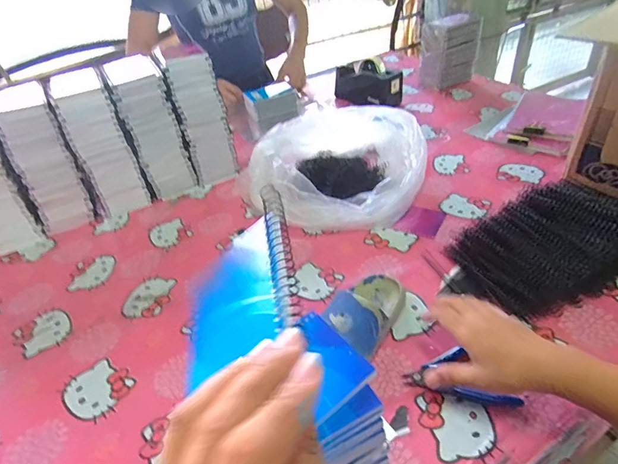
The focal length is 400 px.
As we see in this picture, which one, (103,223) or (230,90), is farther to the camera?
(230,90)

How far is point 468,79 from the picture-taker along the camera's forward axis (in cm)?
120.4

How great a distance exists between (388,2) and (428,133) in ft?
5.066

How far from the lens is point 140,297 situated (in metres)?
0.624

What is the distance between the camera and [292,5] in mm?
1368

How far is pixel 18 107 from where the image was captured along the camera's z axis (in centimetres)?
67.6

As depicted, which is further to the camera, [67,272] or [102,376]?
[67,272]

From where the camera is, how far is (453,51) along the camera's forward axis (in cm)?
114.1

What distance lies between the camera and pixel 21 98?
711mm

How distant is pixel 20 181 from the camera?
28.11 inches

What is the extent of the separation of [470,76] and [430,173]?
1.869ft

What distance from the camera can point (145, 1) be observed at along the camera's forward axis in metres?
1.208

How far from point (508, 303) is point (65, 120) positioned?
29.87 inches

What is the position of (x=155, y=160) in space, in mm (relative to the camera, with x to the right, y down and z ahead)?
(-310, -145, 799)

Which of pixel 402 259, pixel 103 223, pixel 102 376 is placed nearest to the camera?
pixel 102 376

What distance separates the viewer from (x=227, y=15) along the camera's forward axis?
1.246m

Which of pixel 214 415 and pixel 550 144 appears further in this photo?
pixel 550 144

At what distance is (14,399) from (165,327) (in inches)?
7.82

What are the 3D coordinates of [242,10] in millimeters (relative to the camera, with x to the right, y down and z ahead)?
(-210, -704, 1261)

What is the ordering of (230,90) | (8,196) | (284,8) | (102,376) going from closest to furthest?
(102,376), (8,196), (230,90), (284,8)

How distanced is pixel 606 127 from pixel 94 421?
0.845 m

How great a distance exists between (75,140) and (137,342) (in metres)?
0.394

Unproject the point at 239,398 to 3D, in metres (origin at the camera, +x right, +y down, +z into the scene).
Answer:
(-0.024, 0.059, 0.140)
